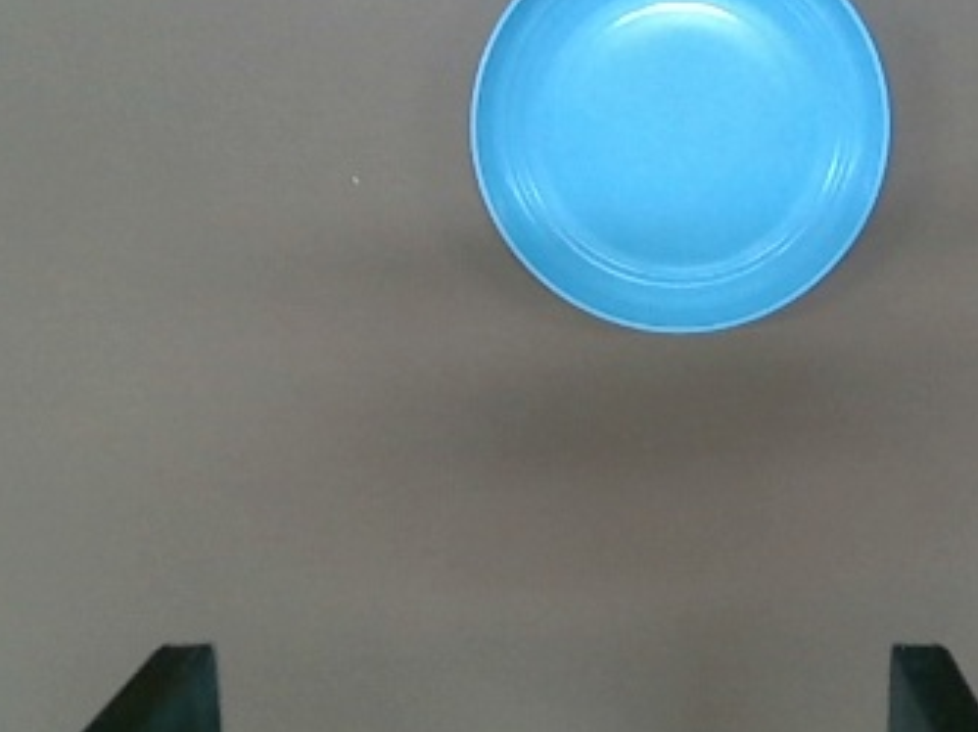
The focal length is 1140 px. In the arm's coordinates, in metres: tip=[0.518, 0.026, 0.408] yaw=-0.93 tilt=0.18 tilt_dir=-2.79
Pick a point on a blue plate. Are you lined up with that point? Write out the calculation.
Blue plate: at (679, 124)
Going straight down, the gripper lands at: (650, 150)
Offset right in the image: about 0.014 m
Offset up in the image: about 0.012 m
Image right, in the arm's axes = (cos(yaw), sin(yaw)) = (cos(-0.93), sin(-0.93)) = (0.598, -0.802)
Image up, in the arm's axes = (-sin(yaw), cos(yaw)) = (0.802, 0.598)
Move = offset right * image right + offset up * image up = 0.014 * (0.598, -0.802) + 0.012 * (0.802, 0.598) = (0.018, -0.004) m
New position = tip + move = (0.518, 0.026) + (0.018, -0.004) = (0.536, 0.022) m
Distance to move = sqrt(0.018^2 + (-0.004)^2) = 0.018 m
Lined up (within 0.02 m)? 0.018 < 0.02, so yes
